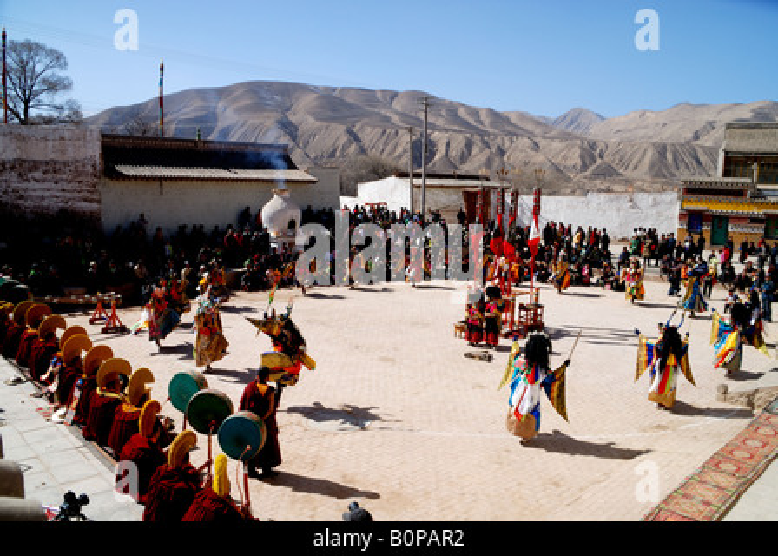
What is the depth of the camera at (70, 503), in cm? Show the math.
Opposite edges: (55, 517), (87, 517)
Actual size ≈ 26.4 cm
Apparent size = 87 − 55 = 32 px
Focal length ≈ 590 px
Distance = focal length × actual size ÷ apparent size = 590 × 26.4 ÷ 32 = 486.8 cm
